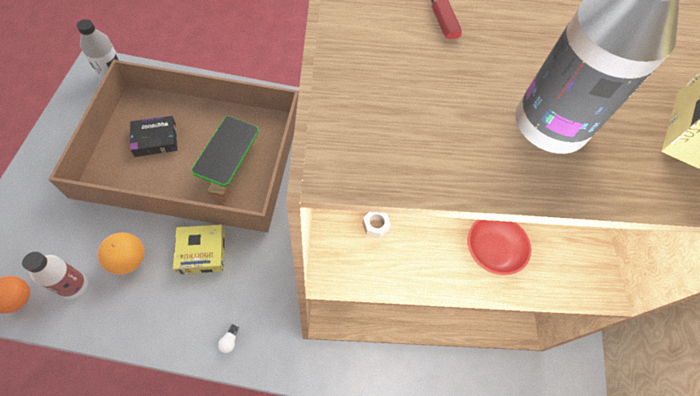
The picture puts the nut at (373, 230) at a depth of 58.4 centimeters.
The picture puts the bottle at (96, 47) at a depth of 92.0 centimeters.
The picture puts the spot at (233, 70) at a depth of 213.7 centimeters.
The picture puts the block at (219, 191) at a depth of 87.7 centimeters.
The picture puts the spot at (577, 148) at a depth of 35.7 centimeters.
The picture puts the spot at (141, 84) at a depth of 101.1 centimeters.
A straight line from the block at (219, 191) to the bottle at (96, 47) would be 39.8 centimeters long.
